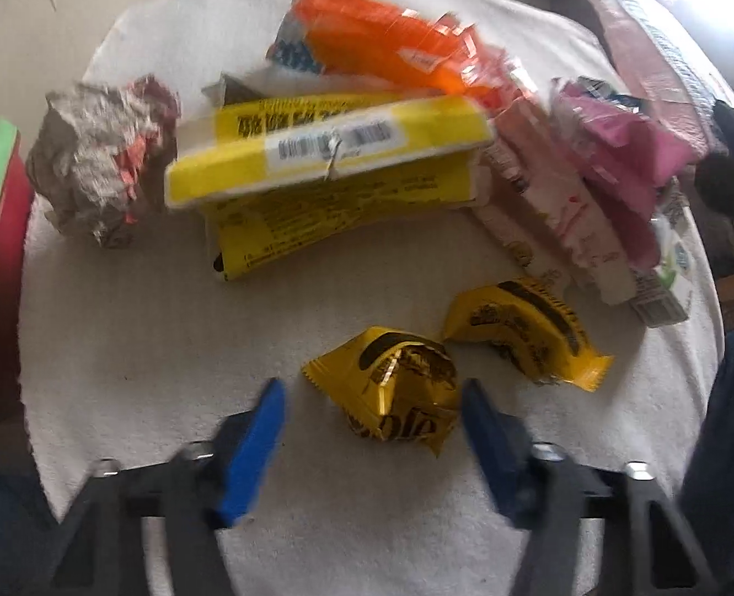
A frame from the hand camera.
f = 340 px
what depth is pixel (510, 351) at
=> 14.3 centimeters.
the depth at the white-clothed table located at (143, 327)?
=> 12.8 centimeters.
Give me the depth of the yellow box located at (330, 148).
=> 10.1 centimeters.
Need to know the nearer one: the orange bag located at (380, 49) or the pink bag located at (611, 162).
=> The pink bag.
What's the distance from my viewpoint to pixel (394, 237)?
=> 15.6 centimeters.
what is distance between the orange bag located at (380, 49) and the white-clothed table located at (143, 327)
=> 16.5 centimeters.
